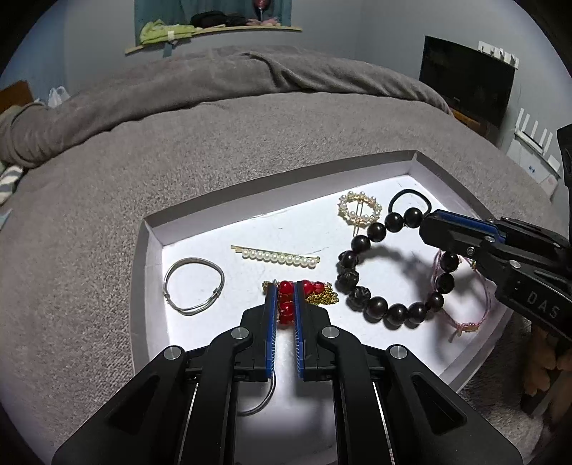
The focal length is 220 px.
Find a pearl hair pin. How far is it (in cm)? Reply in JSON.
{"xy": [279, 257], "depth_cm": 16.2}
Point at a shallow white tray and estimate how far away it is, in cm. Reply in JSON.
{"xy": [150, 258], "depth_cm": 14.3}
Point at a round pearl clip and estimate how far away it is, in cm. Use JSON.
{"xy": [359, 209], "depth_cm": 19.2}
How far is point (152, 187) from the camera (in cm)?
22.2
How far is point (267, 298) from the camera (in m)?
0.10
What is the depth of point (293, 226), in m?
0.18
